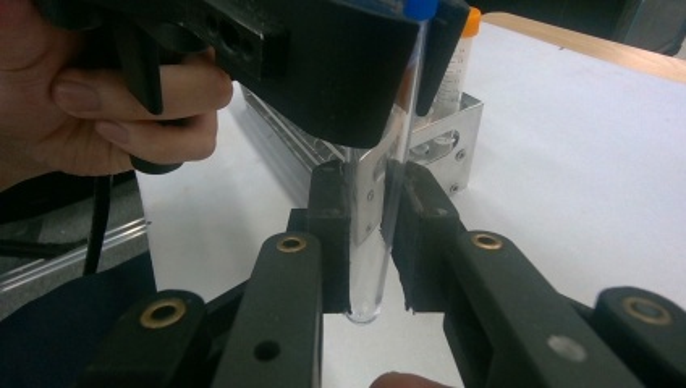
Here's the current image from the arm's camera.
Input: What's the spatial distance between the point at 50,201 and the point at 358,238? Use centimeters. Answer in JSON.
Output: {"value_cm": 146.8}
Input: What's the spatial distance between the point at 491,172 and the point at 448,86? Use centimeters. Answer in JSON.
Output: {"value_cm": 9.7}
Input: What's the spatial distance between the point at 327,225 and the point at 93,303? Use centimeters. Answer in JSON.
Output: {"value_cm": 29.4}
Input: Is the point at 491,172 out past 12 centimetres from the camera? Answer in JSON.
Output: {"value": true}
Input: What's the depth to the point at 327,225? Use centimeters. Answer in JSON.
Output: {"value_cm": 7.9}
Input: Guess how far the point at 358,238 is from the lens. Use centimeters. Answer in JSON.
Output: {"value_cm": 8.8}
